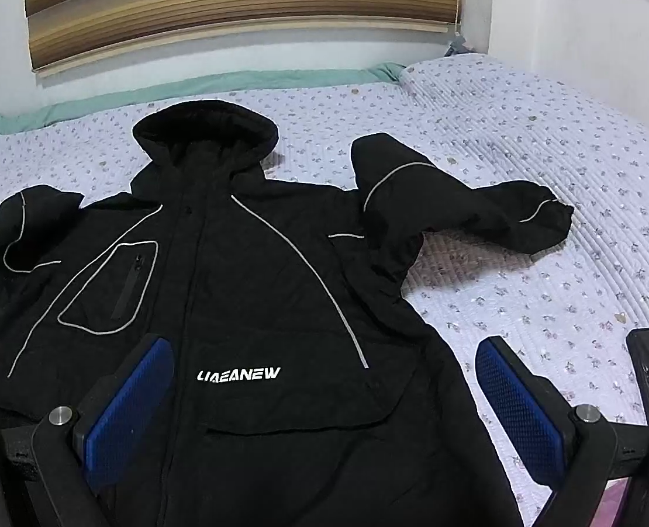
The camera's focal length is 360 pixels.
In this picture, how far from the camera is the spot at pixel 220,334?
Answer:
33.5 cm.
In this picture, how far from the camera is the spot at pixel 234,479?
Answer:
22.2 cm.
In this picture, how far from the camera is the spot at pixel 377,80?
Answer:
92.9 cm.
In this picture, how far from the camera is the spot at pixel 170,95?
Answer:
88.5 cm.
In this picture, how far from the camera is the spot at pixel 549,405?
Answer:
7.2 cm.
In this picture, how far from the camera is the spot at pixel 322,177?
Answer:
60.6 cm.
